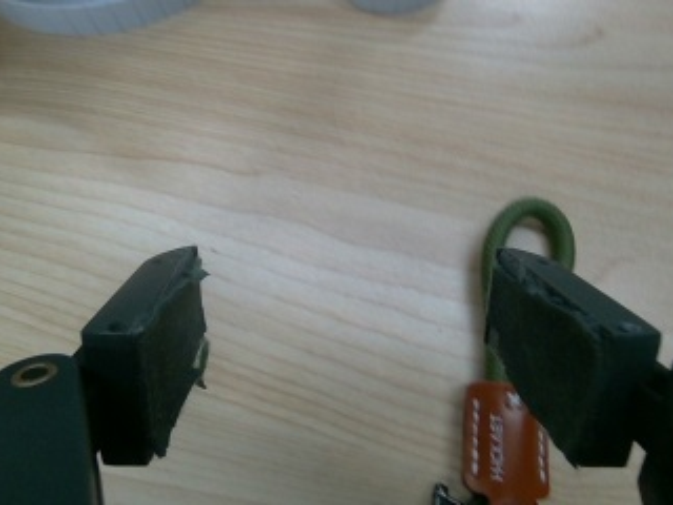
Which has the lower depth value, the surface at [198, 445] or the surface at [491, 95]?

the surface at [198, 445]

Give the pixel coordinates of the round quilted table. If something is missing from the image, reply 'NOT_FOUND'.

NOT_FOUND

